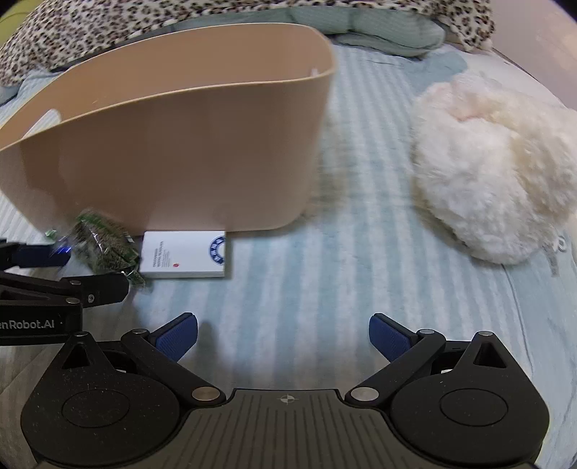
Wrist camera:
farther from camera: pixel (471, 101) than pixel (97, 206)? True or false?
true
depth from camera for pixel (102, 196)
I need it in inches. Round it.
Estimated at 6 inches.
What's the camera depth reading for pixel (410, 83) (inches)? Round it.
16 inches.
